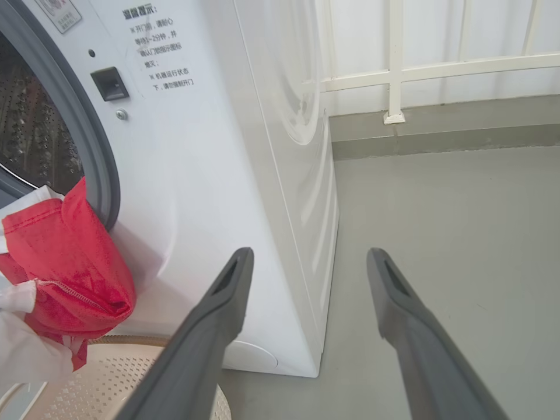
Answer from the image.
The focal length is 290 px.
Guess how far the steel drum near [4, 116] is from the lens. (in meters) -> 0.576
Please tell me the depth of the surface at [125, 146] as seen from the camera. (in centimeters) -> 26.9
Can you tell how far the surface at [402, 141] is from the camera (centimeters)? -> 101.8
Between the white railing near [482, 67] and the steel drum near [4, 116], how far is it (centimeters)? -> 131.9
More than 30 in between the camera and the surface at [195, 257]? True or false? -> False.
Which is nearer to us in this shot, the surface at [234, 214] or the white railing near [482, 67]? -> surface at [234, 214]
